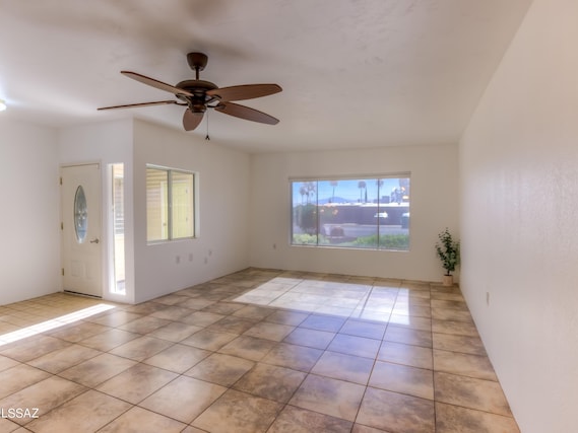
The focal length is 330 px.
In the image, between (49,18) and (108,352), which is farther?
(108,352)

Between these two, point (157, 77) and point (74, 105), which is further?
point (74, 105)

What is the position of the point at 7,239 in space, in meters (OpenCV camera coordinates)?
(-3.96, 0.33, 4.43)

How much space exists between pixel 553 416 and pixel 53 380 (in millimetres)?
3246

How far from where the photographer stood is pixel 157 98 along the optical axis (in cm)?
351

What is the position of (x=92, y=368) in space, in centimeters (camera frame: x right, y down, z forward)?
(-167, 130, 271)

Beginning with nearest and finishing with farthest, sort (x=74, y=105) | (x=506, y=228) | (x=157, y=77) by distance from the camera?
1. (x=506, y=228)
2. (x=157, y=77)
3. (x=74, y=105)

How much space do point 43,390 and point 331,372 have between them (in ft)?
7.29

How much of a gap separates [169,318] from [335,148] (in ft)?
14.3

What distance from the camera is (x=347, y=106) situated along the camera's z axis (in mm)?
3859

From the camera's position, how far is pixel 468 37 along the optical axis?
91.4 inches

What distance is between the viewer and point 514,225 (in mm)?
2266

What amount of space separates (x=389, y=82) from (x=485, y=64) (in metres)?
0.76

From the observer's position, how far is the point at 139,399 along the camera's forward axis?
2.30 meters

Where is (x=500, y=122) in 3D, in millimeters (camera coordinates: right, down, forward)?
(1687, -756, 2692)

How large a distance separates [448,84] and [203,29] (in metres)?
2.34

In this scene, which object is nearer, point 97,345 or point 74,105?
point 97,345

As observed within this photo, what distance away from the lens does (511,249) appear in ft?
7.64

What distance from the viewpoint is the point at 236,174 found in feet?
22.4

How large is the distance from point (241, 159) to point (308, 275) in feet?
9.26

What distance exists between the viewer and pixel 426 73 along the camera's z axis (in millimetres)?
2937

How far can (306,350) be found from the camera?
316cm

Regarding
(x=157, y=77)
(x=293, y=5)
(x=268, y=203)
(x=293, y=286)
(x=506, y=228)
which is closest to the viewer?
(x=293, y=5)
